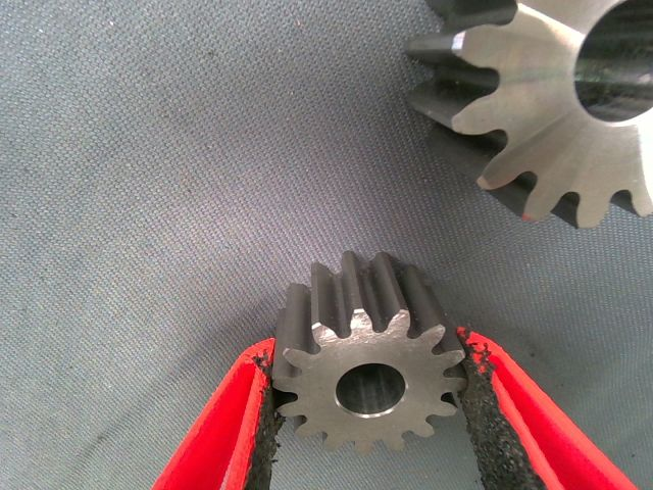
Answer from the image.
1. Give me the range from the camera to pixel (478, 296).
[A] 20.4 centimeters
[B] 10.3 centimeters
[C] 5.2 centimeters
[D] 2.7 centimeters
B
2. closest to cam between pixel (89, 453) and pixel (22, 223)?
[A] pixel (22, 223)
[B] pixel (89, 453)
A
3. Distance, pixel (22, 180) to pixel (89, 453)?
[A] 4.5 centimeters
[B] 15.8 centimeters
[C] 8.4 centimeters
[D] 29.5 centimeters
C
4. What is the distance between the camera and pixel (203, 43)?
[A] 15.0 centimeters
[B] 30.3 centimeters
[C] 7.5 centimeters
[D] 3.7 centimeters
C
